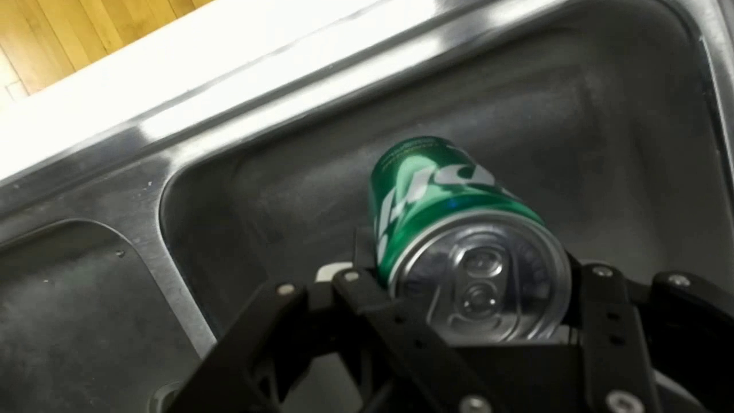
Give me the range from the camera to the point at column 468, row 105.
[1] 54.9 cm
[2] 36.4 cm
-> [2] 36.4 cm
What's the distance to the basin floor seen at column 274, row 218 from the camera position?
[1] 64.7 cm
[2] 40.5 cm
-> [2] 40.5 cm
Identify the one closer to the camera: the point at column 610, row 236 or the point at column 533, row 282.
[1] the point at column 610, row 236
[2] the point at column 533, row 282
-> [2] the point at column 533, row 282
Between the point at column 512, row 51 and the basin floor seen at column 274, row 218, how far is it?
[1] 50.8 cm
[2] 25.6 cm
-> [2] 25.6 cm
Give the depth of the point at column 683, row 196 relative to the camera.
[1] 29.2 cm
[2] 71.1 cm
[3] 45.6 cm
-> [1] 29.2 cm
